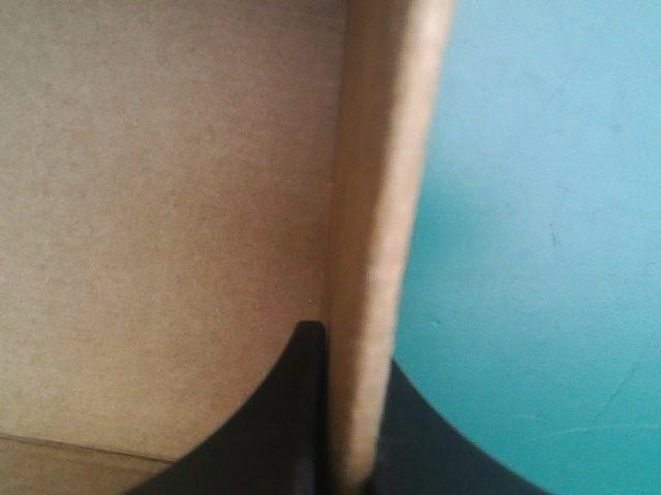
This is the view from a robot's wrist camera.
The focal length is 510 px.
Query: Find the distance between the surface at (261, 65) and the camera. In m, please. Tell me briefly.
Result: The camera is 0.151 metres from the surface at (261, 65).
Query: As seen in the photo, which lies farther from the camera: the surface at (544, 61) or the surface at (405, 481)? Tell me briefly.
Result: The surface at (544, 61) is farther.
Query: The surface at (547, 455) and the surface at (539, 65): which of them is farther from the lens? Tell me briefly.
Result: The surface at (547, 455) is more distant.
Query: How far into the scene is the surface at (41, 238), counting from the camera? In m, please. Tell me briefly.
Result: Close to 0.168 metres.
